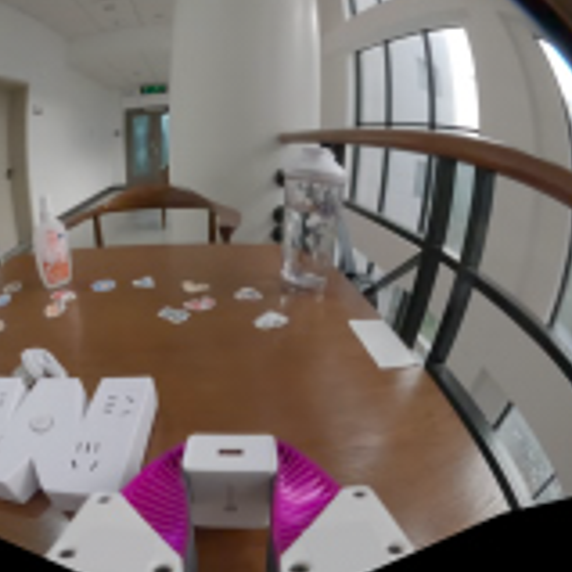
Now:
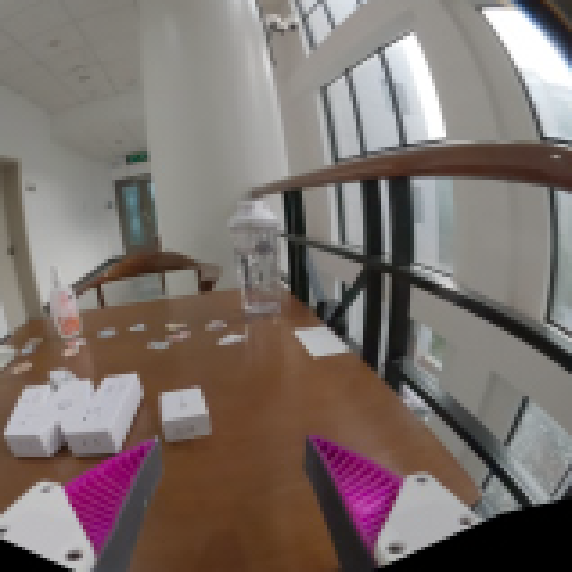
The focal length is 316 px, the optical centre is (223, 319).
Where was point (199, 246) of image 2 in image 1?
[212, 185]
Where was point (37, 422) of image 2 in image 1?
[2, 456]
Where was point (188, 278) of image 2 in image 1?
[198, 219]
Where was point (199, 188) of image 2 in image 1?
[222, 124]
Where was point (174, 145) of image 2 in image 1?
[200, 76]
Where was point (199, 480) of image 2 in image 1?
[253, 569]
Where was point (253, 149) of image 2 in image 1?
[287, 93]
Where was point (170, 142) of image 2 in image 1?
[196, 72]
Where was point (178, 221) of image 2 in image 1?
[192, 155]
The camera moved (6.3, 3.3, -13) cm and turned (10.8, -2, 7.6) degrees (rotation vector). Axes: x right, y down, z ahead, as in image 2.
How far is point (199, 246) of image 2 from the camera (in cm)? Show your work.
Match in image 1: (212, 185)
Lens distortion: too large to triangulate
Depth ≈ 167.1 cm
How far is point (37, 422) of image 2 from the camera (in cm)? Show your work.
Match in image 1: (2, 456)
Lens distortion: too large to triangulate
Depth ≈ 27.5 cm
